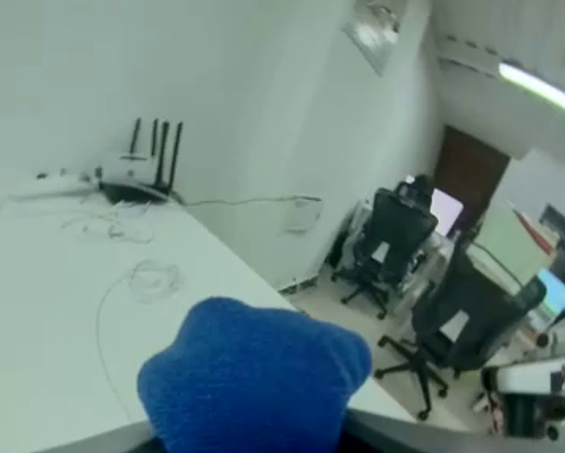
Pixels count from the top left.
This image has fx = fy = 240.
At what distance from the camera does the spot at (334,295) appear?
approx. 1.92 m
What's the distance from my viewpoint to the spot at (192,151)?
approx. 0.91 m
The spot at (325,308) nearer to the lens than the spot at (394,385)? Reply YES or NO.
NO
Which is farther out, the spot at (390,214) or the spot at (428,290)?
the spot at (390,214)
